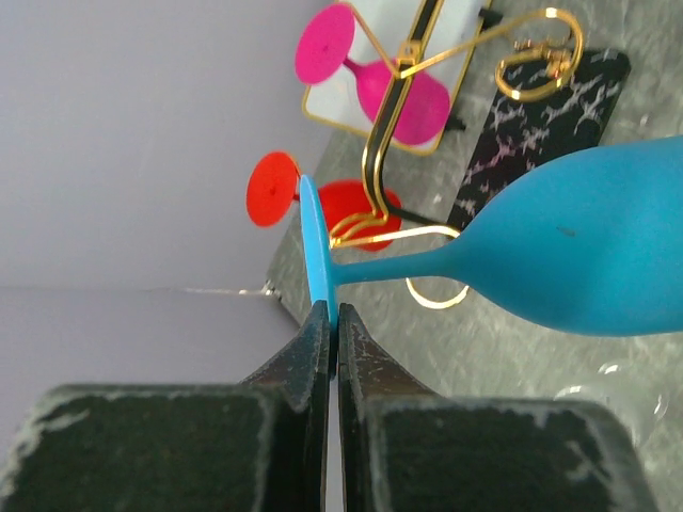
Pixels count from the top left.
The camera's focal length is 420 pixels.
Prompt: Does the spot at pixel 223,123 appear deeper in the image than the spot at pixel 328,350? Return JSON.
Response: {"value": true}

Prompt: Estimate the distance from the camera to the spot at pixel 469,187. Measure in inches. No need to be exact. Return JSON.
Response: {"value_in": 22}

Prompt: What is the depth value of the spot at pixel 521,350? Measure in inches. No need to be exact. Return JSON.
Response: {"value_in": 20}

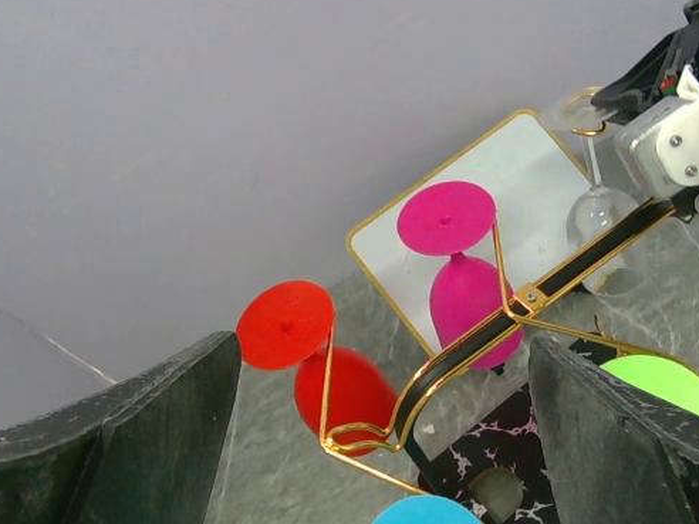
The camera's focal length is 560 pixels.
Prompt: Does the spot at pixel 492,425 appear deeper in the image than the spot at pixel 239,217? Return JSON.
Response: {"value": false}

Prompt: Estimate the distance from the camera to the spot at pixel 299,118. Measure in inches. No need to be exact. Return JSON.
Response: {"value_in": 25}

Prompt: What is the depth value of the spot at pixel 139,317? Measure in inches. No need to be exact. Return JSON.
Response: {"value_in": 29}

